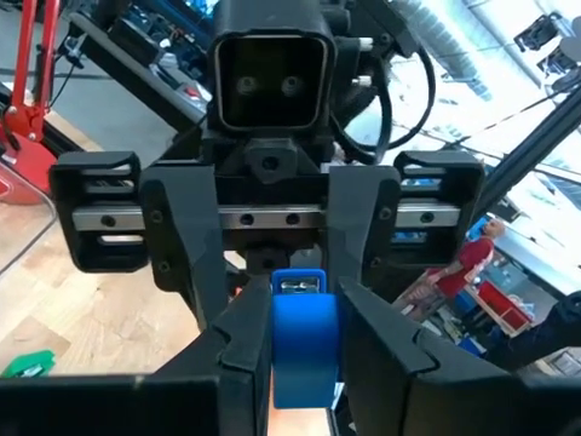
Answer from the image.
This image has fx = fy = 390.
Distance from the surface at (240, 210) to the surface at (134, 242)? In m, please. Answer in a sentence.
The actual distance between the surface at (134, 242) and the surface at (240, 210) is close to 0.057 m.
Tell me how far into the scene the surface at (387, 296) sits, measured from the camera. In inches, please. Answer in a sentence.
The surface at (387, 296) is at a depth of 27.6 in.
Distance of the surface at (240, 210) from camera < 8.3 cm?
no
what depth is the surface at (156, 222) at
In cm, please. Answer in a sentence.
From where the picture was taken, the surface at (156, 222) is about 15.0 cm away.
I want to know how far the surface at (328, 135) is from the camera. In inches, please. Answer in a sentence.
The camera is separated from the surface at (328, 135) by 7.2 in.
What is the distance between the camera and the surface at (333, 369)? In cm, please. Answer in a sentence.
In this image, the depth of the surface at (333, 369) is roughly 9.8 cm.
